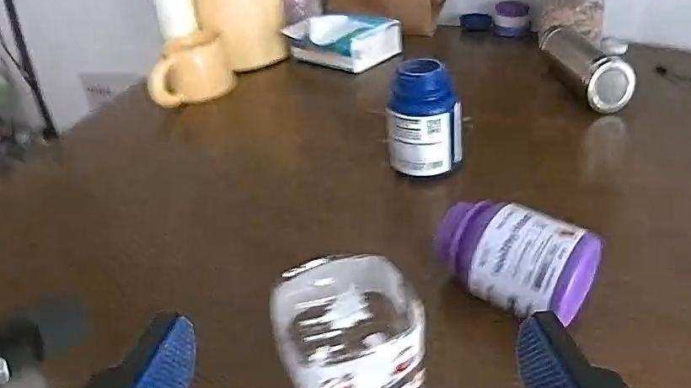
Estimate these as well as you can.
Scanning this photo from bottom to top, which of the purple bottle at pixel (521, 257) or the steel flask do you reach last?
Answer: the steel flask
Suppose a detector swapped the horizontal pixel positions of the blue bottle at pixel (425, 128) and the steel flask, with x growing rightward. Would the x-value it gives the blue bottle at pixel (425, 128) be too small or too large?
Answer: too large
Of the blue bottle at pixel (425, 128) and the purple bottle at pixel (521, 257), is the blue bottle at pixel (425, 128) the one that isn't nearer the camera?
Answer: yes
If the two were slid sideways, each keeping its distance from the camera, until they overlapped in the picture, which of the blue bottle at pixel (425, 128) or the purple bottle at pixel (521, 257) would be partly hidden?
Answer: the blue bottle
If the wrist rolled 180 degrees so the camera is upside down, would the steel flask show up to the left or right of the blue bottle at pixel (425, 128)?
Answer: left
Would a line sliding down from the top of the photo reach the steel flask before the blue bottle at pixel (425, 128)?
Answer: yes
